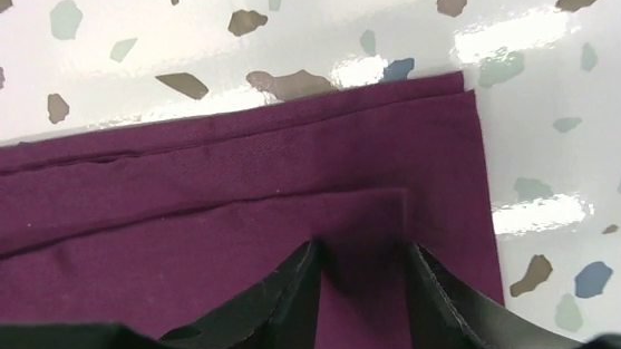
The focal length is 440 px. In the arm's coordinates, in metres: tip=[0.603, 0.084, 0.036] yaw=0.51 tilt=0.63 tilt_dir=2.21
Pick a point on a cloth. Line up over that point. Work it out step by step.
Cloth: at (139, 225)
Going straight down, the gripper lands at: (364, 242)
Gap right in the picture ≈ -0.084 m
Gap up in the picture ≈ 0.004 m
Picture right, in the arm's axes = (cos(yaw), sin(yaw)) = (cos(0.51), sin(0.51)) = (0.873, 0.488)
Picture up, in the arm's axes = (-sin(yaw), cos(yaw)) = (-0.488, 0.873)
Move = gap right * picture right + gap up * picture up = -0.084 * (0.873, 0.488) + 0.004 * (-0.488, 0.873) = (-0.075, -0.037) m
New position = tip + move = (0.603, 0.084) + (-0.075, -0.037) = (0.528, 0.047) m
Distance to move = sqrt((-0.075)^2 + (-0.037)^2) = 0.084 m
Lined up before the move (within 0.02 m)? 0.084 >= 0.02, so no
